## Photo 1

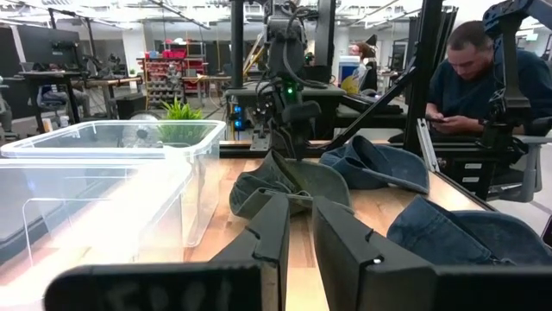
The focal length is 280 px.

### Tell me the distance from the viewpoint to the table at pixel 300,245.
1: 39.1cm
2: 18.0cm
1

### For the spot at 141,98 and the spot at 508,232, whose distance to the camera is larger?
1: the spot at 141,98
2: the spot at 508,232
1

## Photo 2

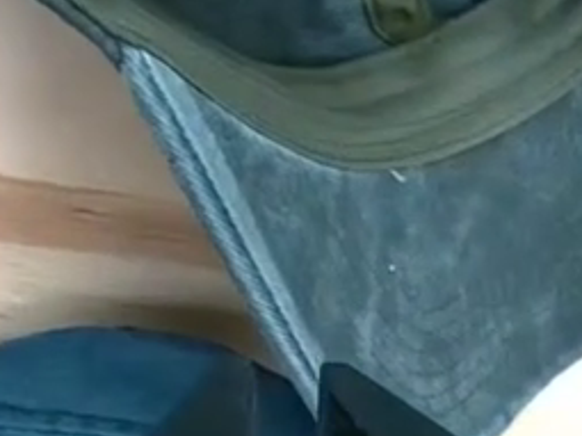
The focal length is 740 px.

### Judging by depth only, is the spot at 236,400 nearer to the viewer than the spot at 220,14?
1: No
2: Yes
2

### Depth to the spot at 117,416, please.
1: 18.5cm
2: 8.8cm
1

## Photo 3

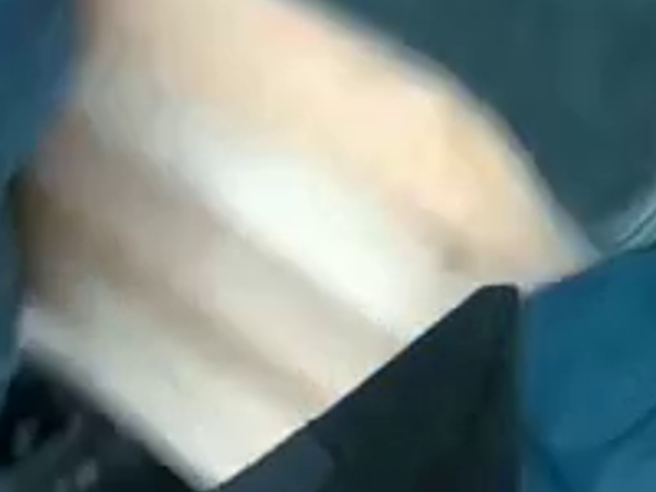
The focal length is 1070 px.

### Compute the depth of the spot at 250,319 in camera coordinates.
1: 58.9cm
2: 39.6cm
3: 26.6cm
2

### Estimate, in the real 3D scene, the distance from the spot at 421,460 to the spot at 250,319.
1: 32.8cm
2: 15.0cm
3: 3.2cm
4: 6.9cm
1

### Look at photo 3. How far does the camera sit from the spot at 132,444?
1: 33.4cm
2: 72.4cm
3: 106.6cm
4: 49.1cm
4

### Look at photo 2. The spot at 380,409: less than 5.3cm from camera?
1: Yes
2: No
2

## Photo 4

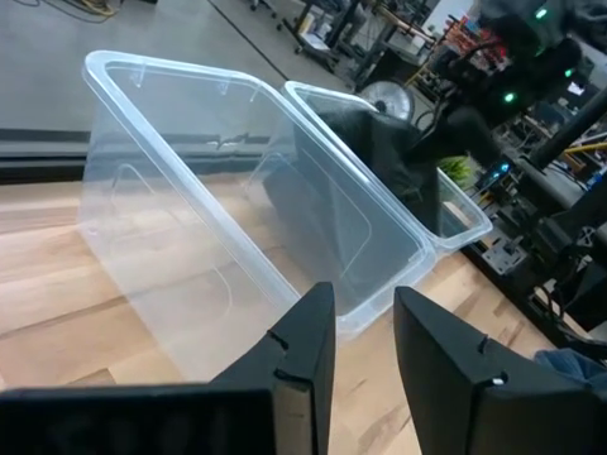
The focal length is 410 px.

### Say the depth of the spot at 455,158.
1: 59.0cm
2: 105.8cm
1

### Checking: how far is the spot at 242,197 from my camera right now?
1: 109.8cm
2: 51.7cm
2

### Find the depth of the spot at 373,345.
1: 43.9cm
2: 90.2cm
1

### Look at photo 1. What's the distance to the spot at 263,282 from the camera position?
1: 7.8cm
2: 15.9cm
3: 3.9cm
3

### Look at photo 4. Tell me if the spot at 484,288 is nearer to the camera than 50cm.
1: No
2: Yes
1

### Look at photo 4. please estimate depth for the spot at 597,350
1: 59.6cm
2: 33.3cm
1

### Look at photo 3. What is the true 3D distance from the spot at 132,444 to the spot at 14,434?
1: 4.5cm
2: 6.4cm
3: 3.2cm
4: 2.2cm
1

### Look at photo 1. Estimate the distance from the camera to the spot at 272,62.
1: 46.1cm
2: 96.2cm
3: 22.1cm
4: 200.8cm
1

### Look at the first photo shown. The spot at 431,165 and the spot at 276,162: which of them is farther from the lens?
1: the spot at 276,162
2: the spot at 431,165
2

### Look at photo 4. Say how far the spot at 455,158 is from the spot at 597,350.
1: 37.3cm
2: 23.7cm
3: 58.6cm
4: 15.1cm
1

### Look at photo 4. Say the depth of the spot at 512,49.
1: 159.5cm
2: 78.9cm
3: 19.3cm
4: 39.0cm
4

